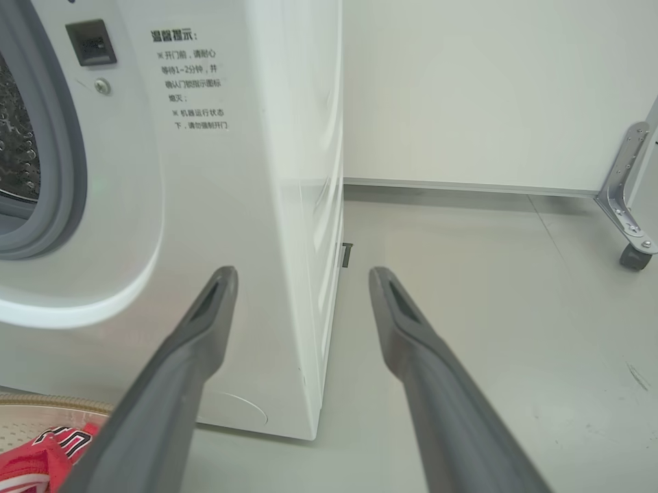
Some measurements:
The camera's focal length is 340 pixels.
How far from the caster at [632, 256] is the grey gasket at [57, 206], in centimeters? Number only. 91.6
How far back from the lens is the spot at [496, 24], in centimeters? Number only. 60.8
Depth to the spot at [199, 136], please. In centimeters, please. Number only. 16.5
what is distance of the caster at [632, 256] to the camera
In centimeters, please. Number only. 69.6
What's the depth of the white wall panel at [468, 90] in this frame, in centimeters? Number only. 68.6
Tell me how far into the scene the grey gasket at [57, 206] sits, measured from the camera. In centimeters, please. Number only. 22.3
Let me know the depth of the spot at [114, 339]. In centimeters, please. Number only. 30.6
